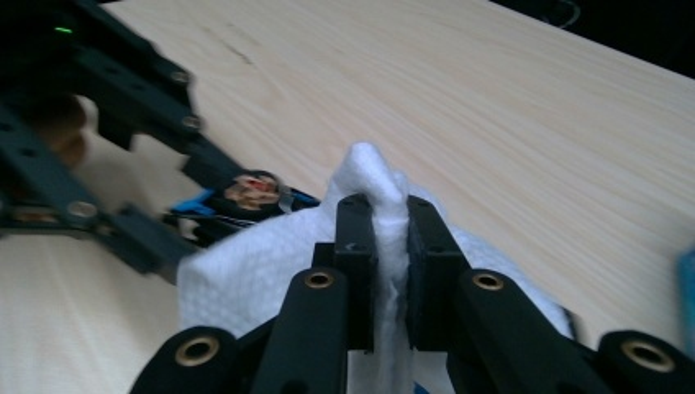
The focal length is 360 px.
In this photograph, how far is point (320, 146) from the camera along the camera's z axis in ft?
0.811

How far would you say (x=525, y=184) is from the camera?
23.4 centimetres

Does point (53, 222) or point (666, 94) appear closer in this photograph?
point (53, 222)

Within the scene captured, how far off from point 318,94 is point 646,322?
0.831ft

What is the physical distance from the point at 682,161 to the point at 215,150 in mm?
322

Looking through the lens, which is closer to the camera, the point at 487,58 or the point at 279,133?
the point at 279,133

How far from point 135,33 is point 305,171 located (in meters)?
0.116

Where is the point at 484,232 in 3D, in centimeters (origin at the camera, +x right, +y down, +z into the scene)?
(7.9, 2.0, 20.6)

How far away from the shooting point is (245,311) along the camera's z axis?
0.295 ft

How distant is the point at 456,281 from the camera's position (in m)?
0.072

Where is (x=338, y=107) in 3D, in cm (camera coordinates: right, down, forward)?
(-0.7, -7.0, 28.1)

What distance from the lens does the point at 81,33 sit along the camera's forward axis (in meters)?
0.138

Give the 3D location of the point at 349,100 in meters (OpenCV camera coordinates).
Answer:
(0.002, -0.077, 0.287)

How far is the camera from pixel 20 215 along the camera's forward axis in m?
0.112

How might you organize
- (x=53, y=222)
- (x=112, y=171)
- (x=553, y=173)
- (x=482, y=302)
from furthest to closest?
(x=553, y=173), (x=112, y=171), (x=53, y=222), (x=482, y=302)

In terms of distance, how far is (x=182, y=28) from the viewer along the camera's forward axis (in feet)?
1.177

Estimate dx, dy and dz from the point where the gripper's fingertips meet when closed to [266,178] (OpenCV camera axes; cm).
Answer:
(-4.2, -1.4, 3.4)

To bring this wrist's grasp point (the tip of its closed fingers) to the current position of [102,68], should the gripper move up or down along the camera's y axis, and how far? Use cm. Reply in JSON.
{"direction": "up", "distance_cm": 5.6}

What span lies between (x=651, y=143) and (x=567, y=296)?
7.03 inches

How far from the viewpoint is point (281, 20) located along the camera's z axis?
0.384m

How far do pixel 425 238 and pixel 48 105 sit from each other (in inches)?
6.42

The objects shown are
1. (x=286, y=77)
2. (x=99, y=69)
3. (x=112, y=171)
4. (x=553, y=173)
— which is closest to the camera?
(x=99, y=69)

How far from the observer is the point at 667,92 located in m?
0.328

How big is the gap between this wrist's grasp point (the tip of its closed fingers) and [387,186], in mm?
19

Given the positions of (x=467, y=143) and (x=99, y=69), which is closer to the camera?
(x=99, y=69)

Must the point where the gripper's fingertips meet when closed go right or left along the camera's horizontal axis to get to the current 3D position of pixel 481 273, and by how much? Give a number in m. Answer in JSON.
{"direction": "right", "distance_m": 0.017}

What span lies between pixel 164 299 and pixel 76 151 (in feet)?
0.270
